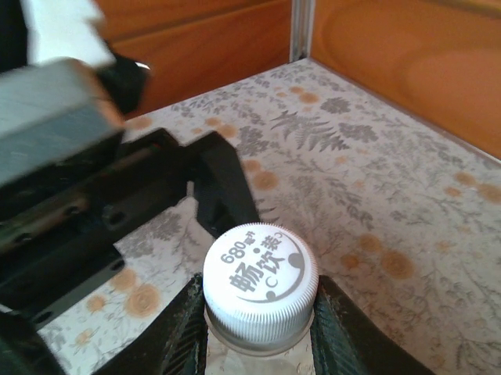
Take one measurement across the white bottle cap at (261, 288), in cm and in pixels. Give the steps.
Real span: about 3.4 cm
Edges: (261, 223), (261, 355)
Span in the image = 355 - 223 = 132 px
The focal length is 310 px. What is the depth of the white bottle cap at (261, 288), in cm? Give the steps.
Distance from the camera = focal length * real span / span in the image = 310 * 3.4 / 132 = 8.0 cm
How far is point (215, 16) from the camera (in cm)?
64.1
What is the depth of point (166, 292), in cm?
35.6
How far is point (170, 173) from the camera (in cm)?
13.9
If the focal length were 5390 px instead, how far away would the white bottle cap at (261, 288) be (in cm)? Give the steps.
Distance from the camera = focal length * real span / span in the image = 5390 * 3.4 / 132 = 138.8 cm
